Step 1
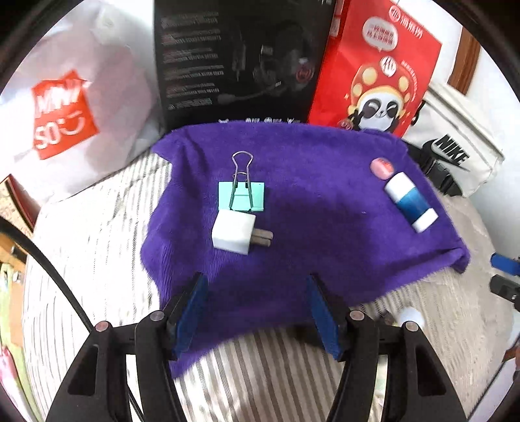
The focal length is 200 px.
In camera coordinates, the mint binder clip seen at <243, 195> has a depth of 7 in.
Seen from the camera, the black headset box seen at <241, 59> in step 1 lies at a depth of 7 in.
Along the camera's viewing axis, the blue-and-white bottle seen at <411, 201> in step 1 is 7 in out.
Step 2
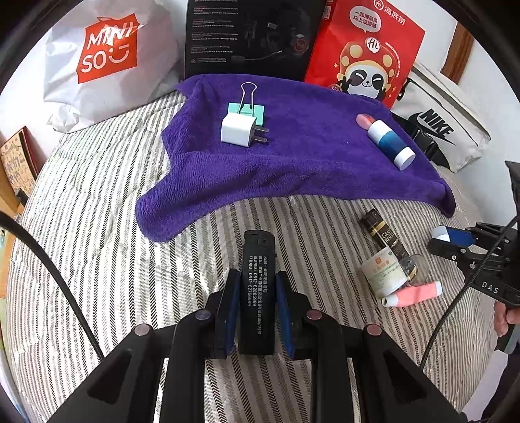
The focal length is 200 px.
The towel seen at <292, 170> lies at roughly 6 in from the camera.
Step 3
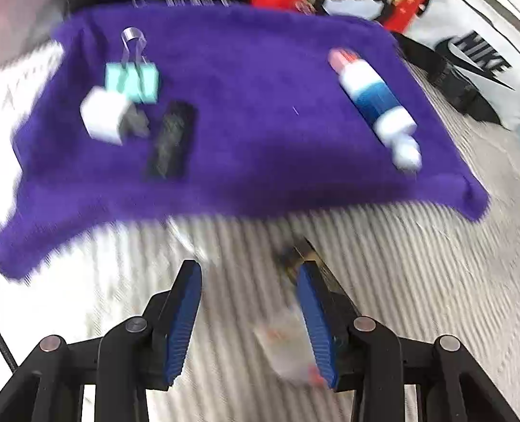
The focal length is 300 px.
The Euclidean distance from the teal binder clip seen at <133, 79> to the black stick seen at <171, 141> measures 3 in.
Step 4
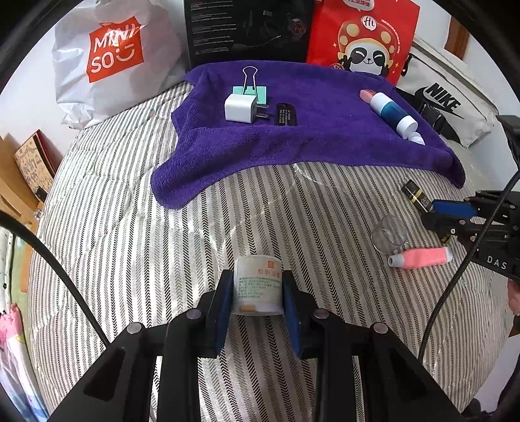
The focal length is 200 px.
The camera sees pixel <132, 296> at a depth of 5 in.
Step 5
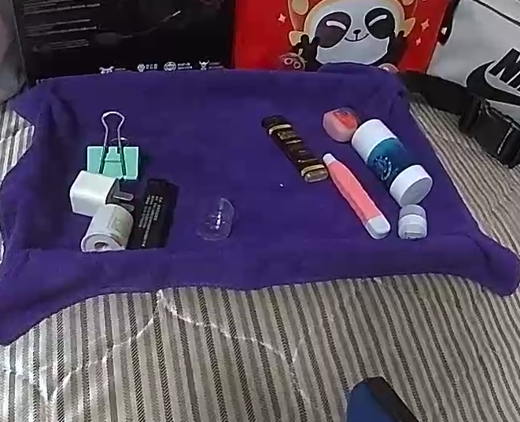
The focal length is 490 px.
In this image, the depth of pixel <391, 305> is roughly 13 in.
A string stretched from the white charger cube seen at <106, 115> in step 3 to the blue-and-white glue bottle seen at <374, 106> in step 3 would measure 8 in.
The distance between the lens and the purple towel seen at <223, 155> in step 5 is 16 in.
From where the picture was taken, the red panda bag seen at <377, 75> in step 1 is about 7 in away.
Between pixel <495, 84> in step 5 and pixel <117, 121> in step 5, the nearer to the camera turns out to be pixel <117, 121> in step 5.
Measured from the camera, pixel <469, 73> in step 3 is 13 in away.
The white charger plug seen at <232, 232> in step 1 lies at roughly 6 in from the camera.
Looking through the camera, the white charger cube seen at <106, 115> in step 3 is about 6 in away.
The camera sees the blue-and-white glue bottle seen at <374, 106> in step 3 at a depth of 9 in.
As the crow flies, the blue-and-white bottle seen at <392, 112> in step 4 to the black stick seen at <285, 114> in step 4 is 7 in.
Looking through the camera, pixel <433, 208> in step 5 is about 15 in away.
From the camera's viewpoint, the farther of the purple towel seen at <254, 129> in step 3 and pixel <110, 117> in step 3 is the purple towel seen at <254, 129> in step 3.
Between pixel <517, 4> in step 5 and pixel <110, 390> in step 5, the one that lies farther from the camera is pixel <517, 4> in step 5.
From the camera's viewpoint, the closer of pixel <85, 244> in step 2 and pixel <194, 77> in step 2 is pixel <85, 244> in step 2.
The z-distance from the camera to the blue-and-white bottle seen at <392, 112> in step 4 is 8 in.
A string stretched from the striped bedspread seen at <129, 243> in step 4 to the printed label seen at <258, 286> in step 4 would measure 4 in.
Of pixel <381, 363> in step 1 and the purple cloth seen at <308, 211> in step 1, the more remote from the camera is the purple cloth seen at <308, 211> in step 1.
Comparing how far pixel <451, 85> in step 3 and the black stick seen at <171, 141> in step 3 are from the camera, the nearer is the black stick seen at <171, 141> in step 3.
